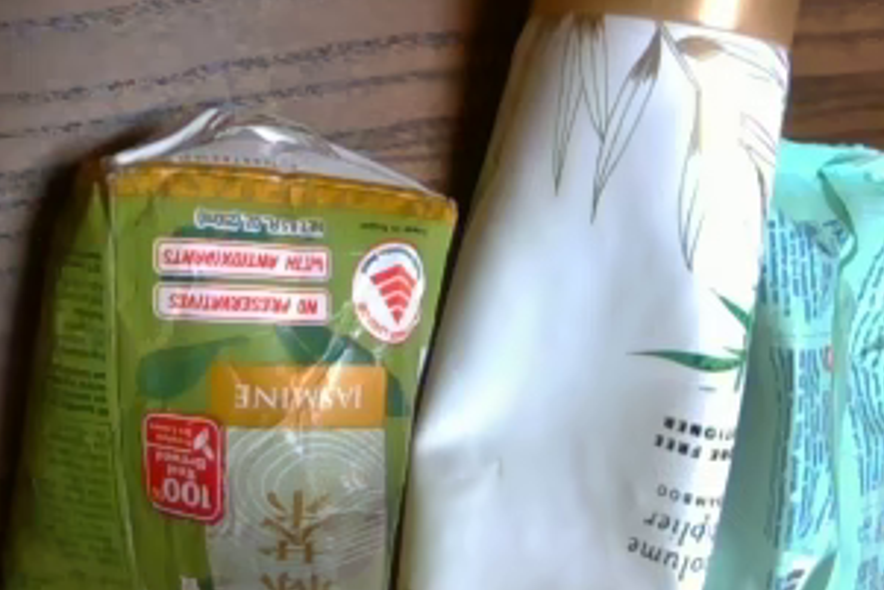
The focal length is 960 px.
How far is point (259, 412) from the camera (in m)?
0.132
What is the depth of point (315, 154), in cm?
14.7
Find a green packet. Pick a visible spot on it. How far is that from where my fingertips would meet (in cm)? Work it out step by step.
Where the fingertips would meet: pixel (366, 549), depth ~ 9.5 cm
Green packet: pixel (248, 256), depth ~ 13.2 cm
Ahead = object depth - fingertip depth = 13.2 - 9.5 = 3.7 cm
Right of the fingertips ~ -1.7 cm
Down from the fingertips ~ -2.7 cm
Total distance = sqrt(ahead**2 + right**2 + down**2) = sqrt(3.7**2 + (-1.7)**2 + (-2.7)**2) = 4.9 cm
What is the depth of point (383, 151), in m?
0.189
